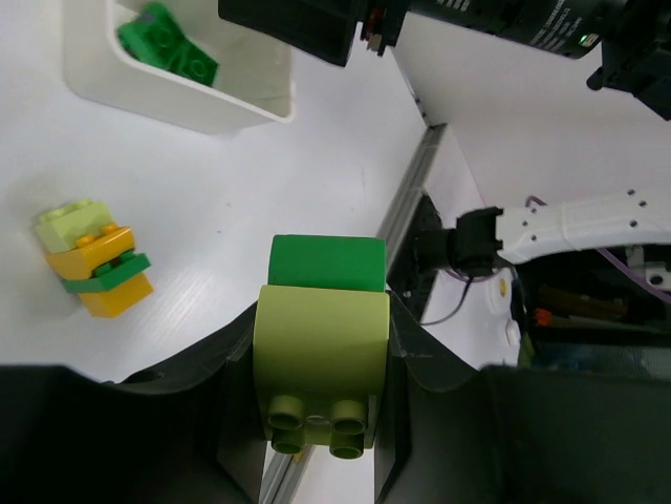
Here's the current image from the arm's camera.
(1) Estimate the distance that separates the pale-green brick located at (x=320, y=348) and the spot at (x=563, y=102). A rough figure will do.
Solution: 73 centimetres
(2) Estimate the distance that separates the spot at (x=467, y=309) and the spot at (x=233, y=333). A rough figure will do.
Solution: 76 centimetres
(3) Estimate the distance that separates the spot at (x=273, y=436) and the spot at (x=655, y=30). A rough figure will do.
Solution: 25 centimetres
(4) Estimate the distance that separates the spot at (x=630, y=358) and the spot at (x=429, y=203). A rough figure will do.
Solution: 419 centimetres
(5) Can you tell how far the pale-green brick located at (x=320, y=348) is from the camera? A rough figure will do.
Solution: 10 centimetres
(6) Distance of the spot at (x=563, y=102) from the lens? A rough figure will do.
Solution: 67 centimetres
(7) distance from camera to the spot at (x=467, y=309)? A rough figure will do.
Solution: 80 centimetres
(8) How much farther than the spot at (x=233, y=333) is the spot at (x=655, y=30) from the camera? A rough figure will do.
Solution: 10 centimetres
